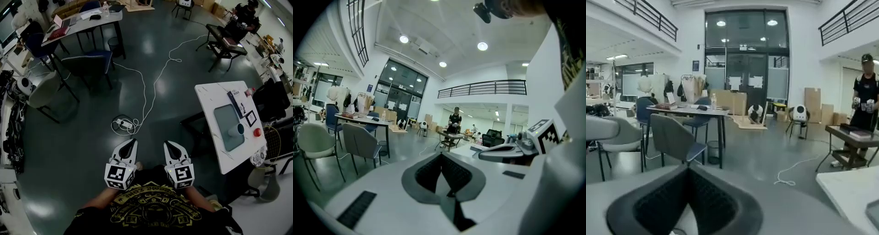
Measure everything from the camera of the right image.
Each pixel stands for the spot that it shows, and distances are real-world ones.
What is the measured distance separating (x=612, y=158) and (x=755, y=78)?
5.344m

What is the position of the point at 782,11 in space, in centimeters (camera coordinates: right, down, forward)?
(251.4, -437.0, 473.4)

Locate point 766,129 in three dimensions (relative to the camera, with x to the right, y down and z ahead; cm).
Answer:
(95.1, 34.4, 375.3)

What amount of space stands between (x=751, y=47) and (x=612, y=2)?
500.1 cm

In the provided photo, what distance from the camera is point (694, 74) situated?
5027 millimetres

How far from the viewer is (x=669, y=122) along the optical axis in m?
0.942

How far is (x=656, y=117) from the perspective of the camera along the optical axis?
96.8 centimetres

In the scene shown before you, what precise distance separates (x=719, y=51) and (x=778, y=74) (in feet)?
8.614

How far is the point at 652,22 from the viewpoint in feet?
9.747

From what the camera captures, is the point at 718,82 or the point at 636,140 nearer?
the point at 636,140

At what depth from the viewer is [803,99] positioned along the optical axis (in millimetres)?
5121

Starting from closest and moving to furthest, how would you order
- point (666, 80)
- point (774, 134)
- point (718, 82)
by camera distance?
1. point (774, 134)
2. point (666, 80)
3. point (718, 82)

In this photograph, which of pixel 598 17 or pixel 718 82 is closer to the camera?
pixel 598 17

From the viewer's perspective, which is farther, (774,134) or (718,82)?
(718,82)

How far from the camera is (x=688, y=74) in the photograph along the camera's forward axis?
16.470 feet

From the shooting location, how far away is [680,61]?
16.117ft

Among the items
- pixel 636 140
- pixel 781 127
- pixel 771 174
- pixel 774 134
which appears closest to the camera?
pixel 636 140

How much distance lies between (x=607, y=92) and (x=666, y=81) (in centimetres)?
260.4

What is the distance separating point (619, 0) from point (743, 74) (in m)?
4.938

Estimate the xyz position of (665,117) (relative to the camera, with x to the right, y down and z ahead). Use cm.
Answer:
(-53.0, 1.1, 93.4)

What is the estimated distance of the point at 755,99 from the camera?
551.6 centimetres

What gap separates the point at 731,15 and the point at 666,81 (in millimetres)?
4115

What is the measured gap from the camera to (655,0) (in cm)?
287.1
